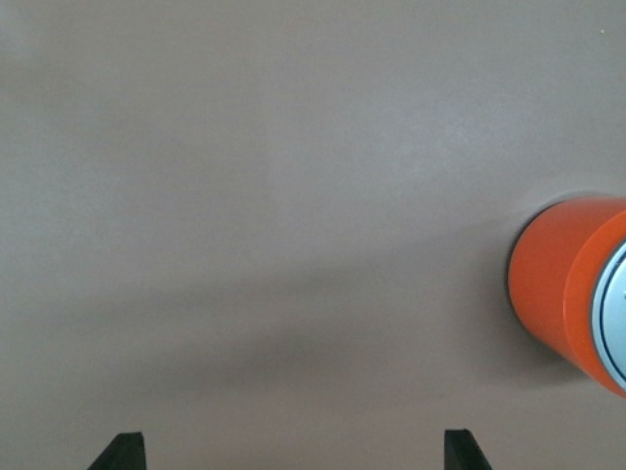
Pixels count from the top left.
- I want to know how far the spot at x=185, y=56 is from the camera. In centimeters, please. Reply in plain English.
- The depth of the spot at x=185, y=56 is 60.5 cm.
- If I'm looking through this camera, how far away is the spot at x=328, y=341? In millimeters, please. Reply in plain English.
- From where the picture was taken, the spot at x=328, y=341 is about 618 mm away.
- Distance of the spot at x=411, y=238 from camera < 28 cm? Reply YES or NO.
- NO
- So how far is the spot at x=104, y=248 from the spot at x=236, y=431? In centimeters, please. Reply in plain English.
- The spot at x=104, y=248 and the spot at x=236, y=431 are 28.5 cm apart.
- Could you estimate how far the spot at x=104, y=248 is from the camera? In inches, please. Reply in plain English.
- Relative to the camera, the spot at x=104, y=248 sits at a depth of 25.1 in.
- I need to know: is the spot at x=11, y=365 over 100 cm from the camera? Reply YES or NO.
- NO
